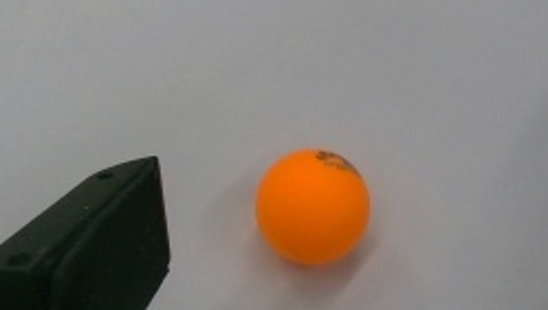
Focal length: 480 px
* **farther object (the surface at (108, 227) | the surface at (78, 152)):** The surface at (78, 152)
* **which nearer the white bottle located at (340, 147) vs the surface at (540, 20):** No white bottle in this image
